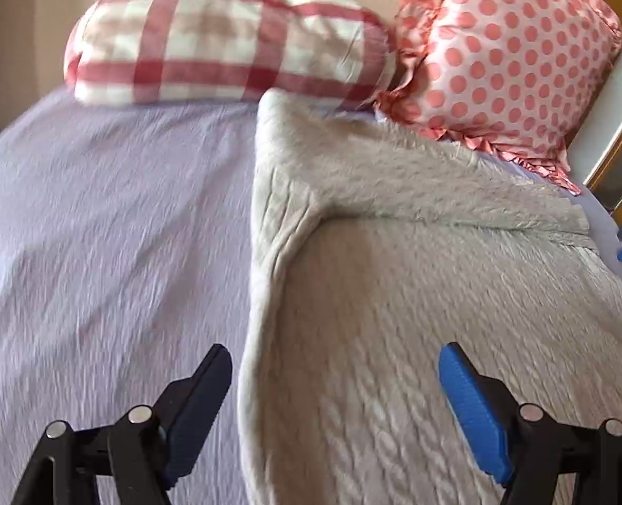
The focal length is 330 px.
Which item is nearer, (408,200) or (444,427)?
(444,427)

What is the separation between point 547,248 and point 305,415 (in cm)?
33.4

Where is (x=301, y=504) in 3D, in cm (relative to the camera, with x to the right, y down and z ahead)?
(-0.7, 10.6, 10.6)

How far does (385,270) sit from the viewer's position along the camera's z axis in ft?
0.710

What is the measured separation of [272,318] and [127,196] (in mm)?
149

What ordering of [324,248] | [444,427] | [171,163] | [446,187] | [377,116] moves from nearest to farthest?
[444,427] → [324,248] → [171,163] → [446,187] → [377,116]

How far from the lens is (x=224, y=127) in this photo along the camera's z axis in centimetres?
30.3

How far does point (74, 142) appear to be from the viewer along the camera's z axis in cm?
24.2

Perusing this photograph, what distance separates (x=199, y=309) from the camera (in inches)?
6.66

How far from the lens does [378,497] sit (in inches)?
4.49

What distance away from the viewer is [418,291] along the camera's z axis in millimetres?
210

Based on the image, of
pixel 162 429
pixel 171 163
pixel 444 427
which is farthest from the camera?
pixel 171 163

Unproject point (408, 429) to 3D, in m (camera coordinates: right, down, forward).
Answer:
(0.049, 0.090, 0.141)

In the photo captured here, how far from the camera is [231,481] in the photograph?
11.2cm

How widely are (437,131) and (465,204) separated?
0.220 metres

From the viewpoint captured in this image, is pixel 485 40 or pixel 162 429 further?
pixel 485 40

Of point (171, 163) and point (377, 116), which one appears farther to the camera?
point (377, 116)

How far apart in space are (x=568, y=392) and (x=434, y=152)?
1.079 ft

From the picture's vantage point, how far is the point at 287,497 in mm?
106

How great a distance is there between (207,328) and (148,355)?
0.117ft

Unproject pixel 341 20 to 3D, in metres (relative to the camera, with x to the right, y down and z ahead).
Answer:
(0.032, -0.290, 0.325)

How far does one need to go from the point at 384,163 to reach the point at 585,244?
0.312 metres

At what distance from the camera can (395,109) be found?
1.371 feet
